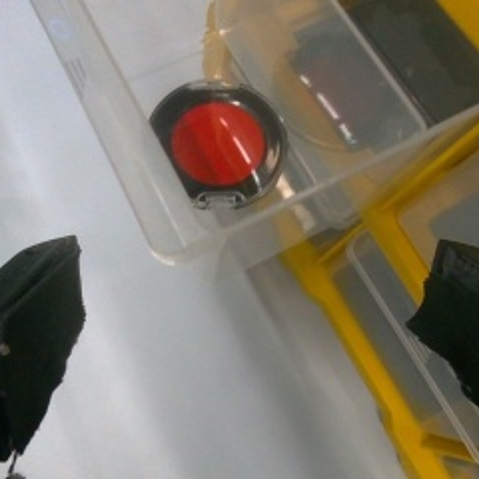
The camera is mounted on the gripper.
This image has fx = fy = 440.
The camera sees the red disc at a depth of 19.1 cm.
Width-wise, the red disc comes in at 4.0 cm.
